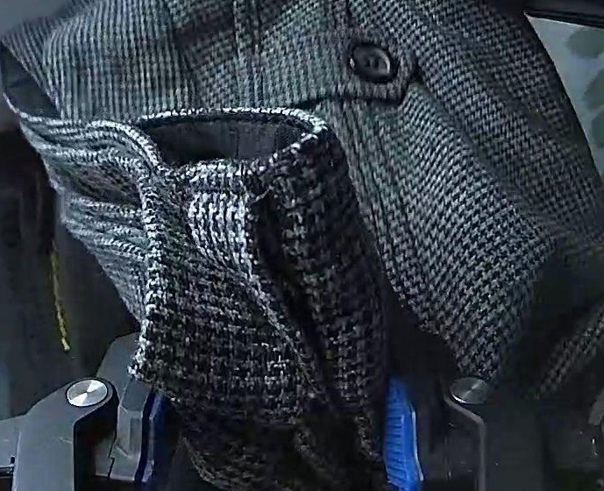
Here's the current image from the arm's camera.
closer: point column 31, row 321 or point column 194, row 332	Point column 194, row 332
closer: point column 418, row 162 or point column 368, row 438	Point column 368, row 438
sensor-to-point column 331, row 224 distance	9.0 cm
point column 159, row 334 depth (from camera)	9.0 cm
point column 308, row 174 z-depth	8.7 cm
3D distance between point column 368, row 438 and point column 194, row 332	3.9 cm
